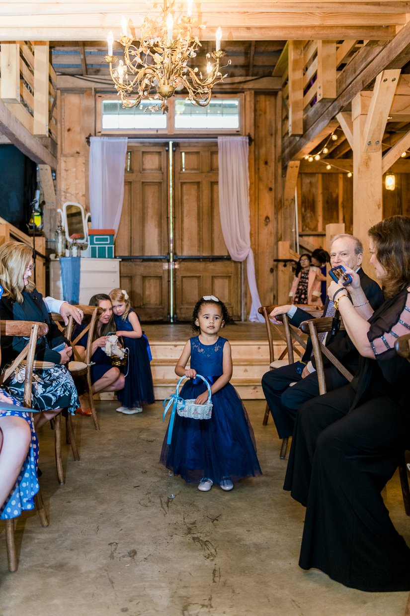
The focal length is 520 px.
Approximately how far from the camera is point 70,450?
348cm

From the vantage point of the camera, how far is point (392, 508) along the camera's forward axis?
254 centimetres

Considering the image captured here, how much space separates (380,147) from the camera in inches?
201

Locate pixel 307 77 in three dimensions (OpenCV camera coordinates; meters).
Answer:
(1.33, -3.00, 6.75)

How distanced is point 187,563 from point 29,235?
6.75 meters

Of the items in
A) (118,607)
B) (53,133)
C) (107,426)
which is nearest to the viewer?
(118,607)

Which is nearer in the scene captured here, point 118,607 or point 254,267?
point 118,607

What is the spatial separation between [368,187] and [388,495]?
11.2 feet

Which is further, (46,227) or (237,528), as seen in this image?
(46,227)

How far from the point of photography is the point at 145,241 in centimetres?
858

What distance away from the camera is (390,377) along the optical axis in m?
1.84

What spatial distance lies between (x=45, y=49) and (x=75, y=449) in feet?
17.9

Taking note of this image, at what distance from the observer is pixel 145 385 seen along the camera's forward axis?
4.48 meters

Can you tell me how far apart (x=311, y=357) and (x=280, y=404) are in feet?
1.33

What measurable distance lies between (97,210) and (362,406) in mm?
6932

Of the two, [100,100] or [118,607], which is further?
[100,100]

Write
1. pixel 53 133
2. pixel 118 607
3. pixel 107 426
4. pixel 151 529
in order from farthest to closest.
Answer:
pixel 53 133, pixel 107 426, pixel 151 529, pixel 118 607

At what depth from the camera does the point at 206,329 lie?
3014mm

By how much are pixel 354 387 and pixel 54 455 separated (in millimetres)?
1986

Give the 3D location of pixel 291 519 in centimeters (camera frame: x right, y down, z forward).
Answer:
(41, 99, 244)

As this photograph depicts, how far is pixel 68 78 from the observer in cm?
835

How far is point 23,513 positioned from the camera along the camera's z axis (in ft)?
8.25

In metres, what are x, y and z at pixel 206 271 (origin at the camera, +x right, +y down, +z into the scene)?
(0.03, -0.60, 8.57)
